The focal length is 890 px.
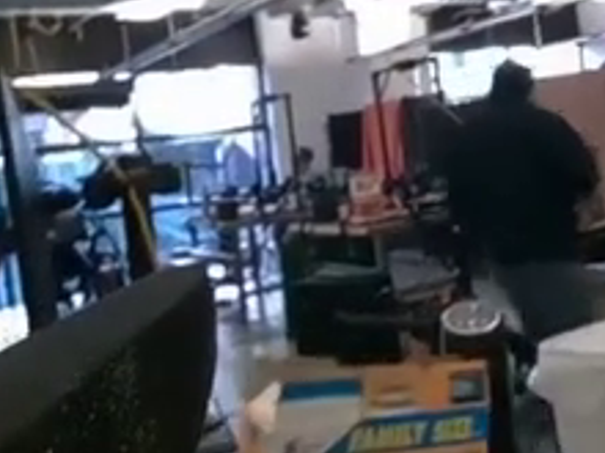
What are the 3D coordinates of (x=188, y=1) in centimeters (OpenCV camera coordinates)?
(-70.1, -142.1, 567.4)

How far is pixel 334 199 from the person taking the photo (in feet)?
17.59

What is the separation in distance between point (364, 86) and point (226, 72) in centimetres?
84.9

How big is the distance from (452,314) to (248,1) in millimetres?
4114

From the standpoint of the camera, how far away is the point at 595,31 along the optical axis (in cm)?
532.1

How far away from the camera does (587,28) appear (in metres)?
5.33

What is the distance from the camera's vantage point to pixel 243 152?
548.1cm

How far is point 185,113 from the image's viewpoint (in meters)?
5.55

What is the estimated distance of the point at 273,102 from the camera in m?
5.50

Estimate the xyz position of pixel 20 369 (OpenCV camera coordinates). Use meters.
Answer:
(-0.022, 0.011, 0.078)

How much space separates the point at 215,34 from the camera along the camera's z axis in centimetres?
562.3

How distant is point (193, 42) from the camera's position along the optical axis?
5633mm

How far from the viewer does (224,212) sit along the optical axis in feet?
17.87

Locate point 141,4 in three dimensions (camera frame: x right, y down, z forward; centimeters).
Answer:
(-98.7, -140.0, 569.2)
